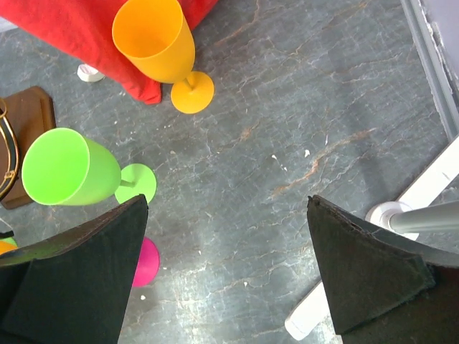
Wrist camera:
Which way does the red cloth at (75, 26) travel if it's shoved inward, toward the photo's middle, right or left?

right

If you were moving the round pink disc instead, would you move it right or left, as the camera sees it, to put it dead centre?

right

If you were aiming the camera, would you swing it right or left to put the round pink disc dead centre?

left

